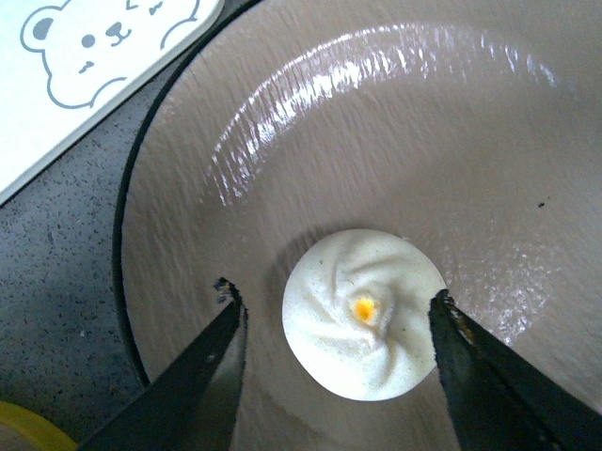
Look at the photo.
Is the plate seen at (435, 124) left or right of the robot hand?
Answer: Right
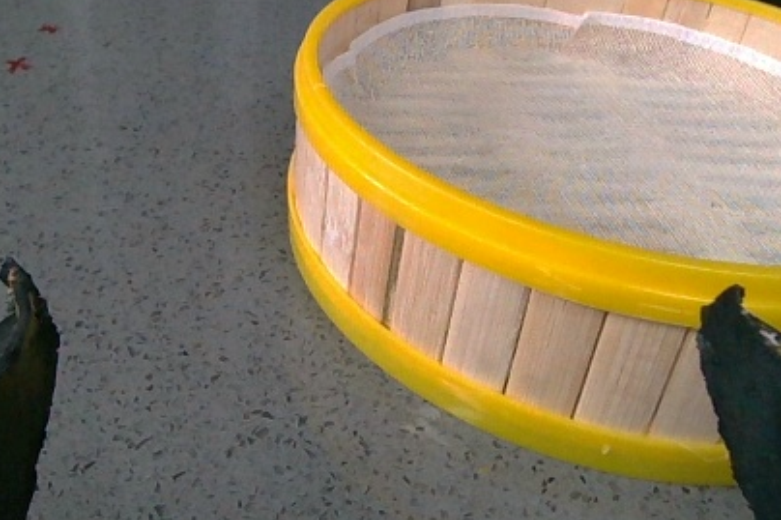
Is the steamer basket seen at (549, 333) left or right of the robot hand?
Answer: Right
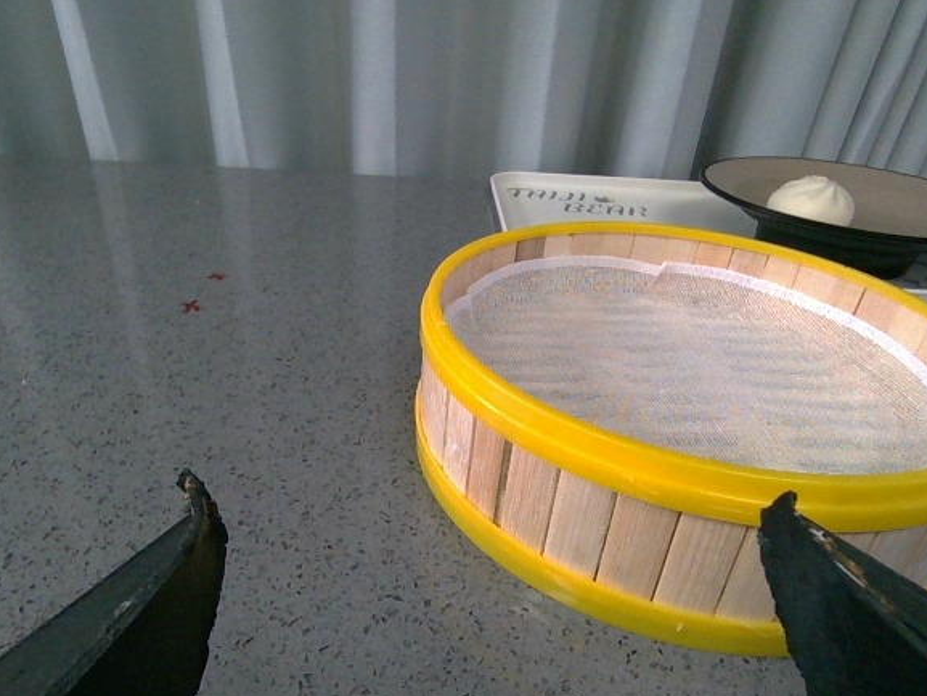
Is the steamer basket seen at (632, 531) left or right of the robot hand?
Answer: Right
